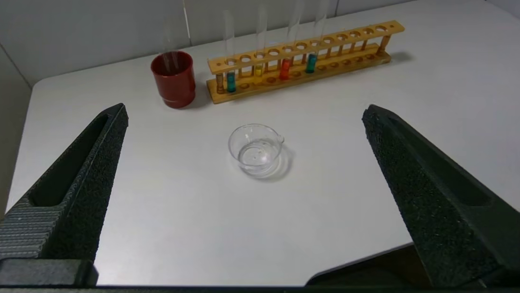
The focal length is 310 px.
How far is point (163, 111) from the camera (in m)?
0.621
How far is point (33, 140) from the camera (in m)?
0.598
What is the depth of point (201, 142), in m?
0.564
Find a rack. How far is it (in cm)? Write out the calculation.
Pixel: (299, 76)
Opposite edges: (206, 83), (388, 41)
Size in pixels = √((388 − 206)² + (83 − 41)²) = 187 px
Physical size ≈ 39.8 cm
Depth = focal length × physical size / size in pixels = 310 × 39.8 / 187 = 66.0 cm
